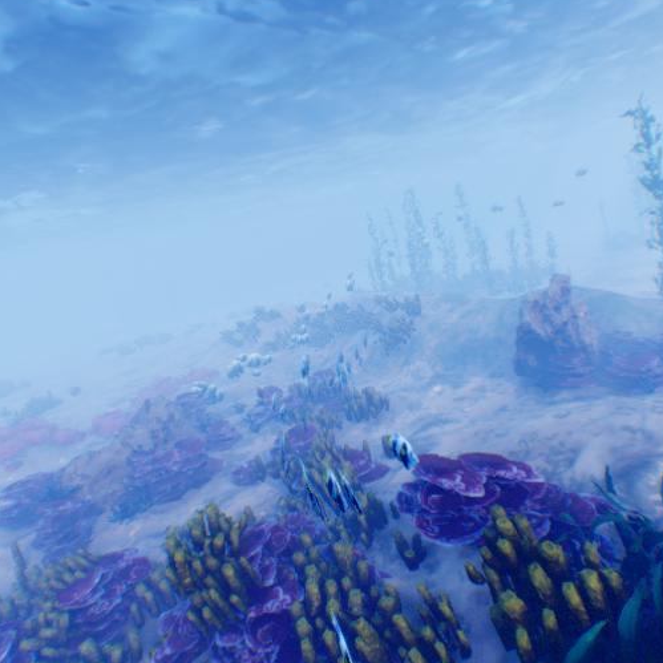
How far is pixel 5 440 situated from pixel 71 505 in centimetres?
698

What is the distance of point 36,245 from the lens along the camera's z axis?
51.0m

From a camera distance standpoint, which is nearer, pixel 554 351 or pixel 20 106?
pixel 554 351

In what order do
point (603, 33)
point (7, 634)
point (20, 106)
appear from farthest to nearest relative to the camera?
point (603, 33) > point (20, 106) > point (7, 634)

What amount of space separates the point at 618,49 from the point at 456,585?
3123 centimetres

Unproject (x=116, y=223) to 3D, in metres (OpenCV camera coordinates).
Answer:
(-24.27, -12.19, 47.99)

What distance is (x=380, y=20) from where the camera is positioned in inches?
598

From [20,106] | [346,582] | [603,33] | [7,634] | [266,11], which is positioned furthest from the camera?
[603,33]

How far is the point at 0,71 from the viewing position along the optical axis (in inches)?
526

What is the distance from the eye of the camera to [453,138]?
4064 centimetres

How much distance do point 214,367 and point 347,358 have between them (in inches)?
341

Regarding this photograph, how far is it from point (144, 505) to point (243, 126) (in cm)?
2068

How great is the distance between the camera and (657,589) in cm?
366

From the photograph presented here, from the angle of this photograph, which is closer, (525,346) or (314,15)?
(525,346)

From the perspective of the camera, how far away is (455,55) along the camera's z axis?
19877 millimetres

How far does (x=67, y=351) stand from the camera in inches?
1918

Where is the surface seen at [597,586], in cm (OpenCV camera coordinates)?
(240, 230, 386)

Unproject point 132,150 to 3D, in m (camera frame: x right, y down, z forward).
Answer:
(-11.19, -10.18, 23.81)

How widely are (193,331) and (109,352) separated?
752 centimetres

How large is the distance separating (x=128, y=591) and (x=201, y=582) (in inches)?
120

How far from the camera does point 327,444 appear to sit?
8984 mm

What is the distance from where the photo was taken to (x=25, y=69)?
13.6 metres

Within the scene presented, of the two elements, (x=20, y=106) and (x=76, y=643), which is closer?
(x=76, y=643)
